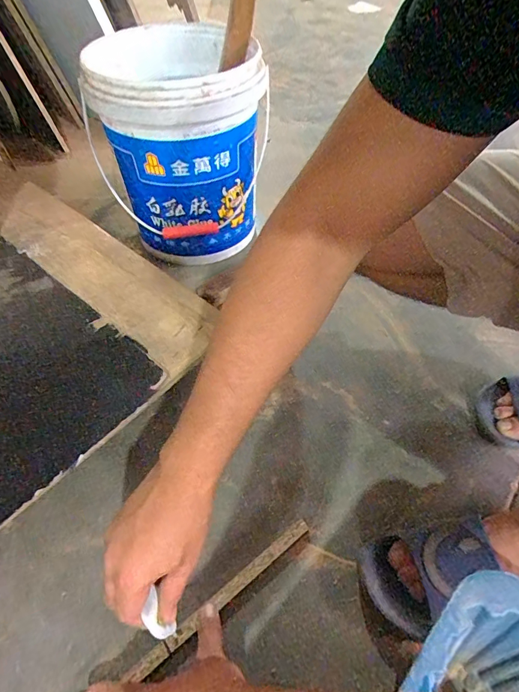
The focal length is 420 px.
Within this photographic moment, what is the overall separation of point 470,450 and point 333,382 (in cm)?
21.6

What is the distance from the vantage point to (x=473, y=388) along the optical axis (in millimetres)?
653

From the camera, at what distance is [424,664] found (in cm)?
33.1

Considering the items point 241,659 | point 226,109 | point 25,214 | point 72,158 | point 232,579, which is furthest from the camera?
point 72,158

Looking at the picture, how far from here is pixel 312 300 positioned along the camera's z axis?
0.351 meters

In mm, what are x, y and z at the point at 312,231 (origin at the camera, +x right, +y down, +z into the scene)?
(42, -91, 330)

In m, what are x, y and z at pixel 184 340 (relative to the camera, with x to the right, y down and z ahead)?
(-0.105, -0.008, 0.577)

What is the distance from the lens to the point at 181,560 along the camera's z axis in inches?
14.61

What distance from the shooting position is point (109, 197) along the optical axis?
1002 millimetres

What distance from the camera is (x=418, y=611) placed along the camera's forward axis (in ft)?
1.461

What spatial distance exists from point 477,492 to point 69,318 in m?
0.606

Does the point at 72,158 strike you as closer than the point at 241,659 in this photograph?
No

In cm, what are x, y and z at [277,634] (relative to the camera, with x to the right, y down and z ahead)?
(2.0, 31.8, 45.8)

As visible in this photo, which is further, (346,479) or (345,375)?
(345,375)

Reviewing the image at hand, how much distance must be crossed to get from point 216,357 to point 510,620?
33.9cm

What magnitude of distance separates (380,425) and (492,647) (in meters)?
0.287

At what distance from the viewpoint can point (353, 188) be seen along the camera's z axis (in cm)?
31.1

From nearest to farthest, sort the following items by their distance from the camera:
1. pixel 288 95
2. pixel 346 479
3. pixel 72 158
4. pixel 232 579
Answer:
pixel 232 579
pixel 346 479
pixel 72 158
pixel 288 95

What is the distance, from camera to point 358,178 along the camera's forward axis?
12.11 inches

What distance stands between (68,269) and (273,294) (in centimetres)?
45.7

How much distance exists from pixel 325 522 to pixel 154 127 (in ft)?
1.982

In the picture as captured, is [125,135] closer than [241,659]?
No

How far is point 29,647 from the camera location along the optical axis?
0.443 m
